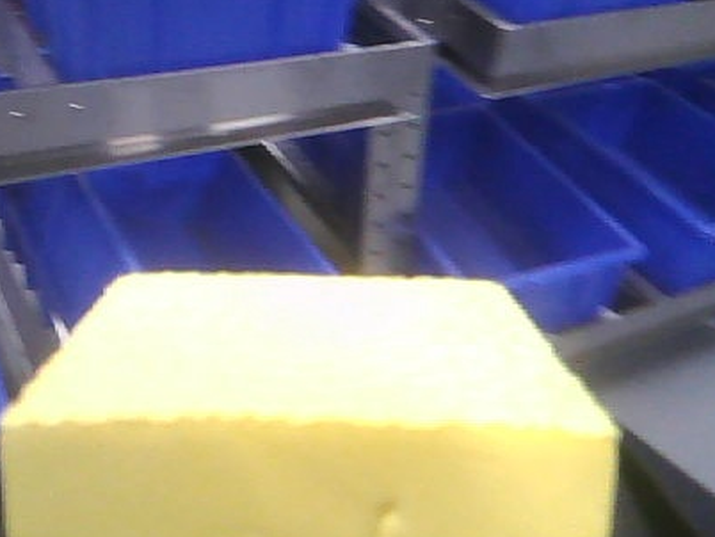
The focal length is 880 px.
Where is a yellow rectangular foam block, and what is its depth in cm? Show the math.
Location: (306, 470)
Opposite edges: (2, 486), (616, 486)
Size in pixels = 616 - 2 = 614 px
Actual size ≈ 5.6 cm
Distance from the camera = focal length · actual size / size in pixels = 880 · 5.6 / 614 = 8.0 cm
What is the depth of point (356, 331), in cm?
9.7
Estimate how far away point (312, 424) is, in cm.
7.8
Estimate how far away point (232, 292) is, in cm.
10.6
